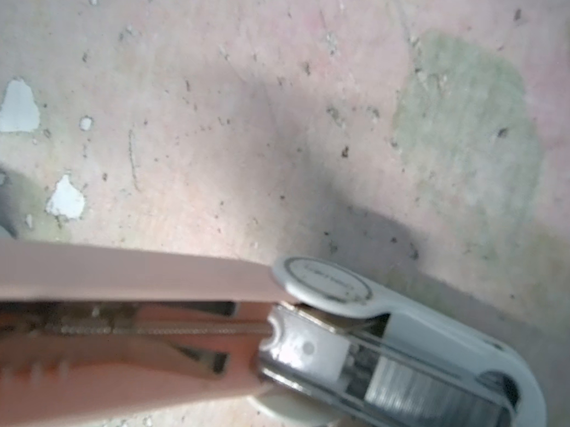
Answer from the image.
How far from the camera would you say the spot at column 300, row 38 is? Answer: Depth: 9.9cm.
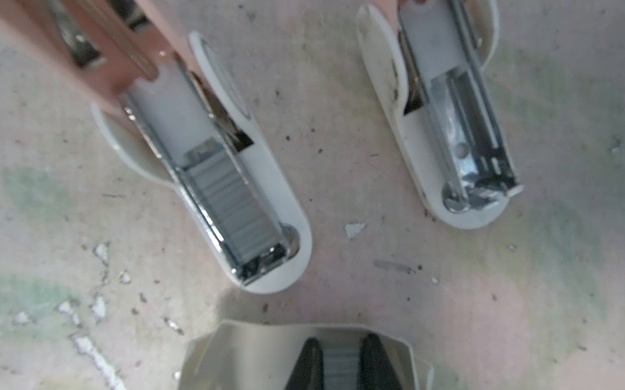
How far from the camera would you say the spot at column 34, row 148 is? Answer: Depth: 9.6cm.
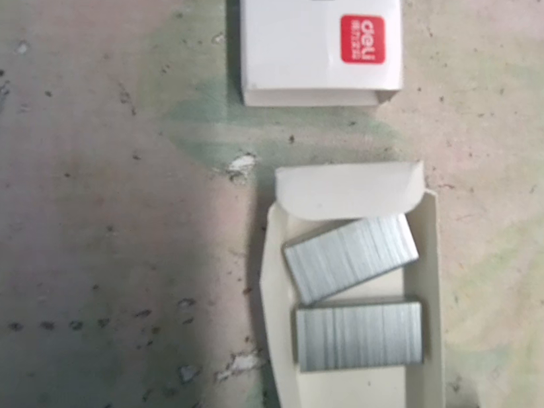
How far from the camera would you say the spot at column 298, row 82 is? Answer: Depth: 8.4cm.
